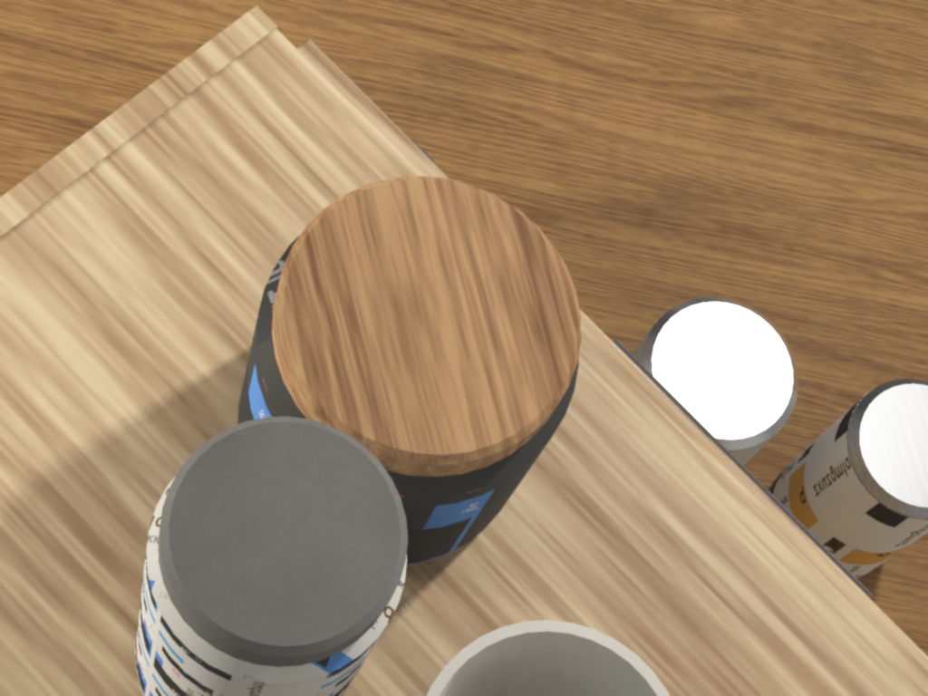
Q: Tell which is farther away: the can at pixel (x=865, y=478) or the jar at pixel (x=270, y=565).
A: the can
Q: nearer the camera? the spot at pixel (x=909, y=508) or the spot at pixel (x=383, y=66)
A: the spot at pixel (x=909, y=508)
Q: What's the z-distance of the spot at pixel (x=732, y=448) from the camera, in cm?
A: around 88.2 cm
Q: Ranking the spot at pixel (x=493, y=188) and the spot at pixel (x=903, y=443) by distance from the camera, which comes out farther?
A: the spot at pixel (x=493, y=188)
Q: Is the spot at pixel (x=369, y=419) less than 82 cm from the camera?
A: yes
Q: What's the camera's distance to the spot at pixel (x=184, y=597), in cm?
A: around 44.5 cm
Q: Please estimate how far the jar at pixel (x=270, y=565) lies from the can at pixel (x=865, y=478). Use cm.
A: around 47.9 cm
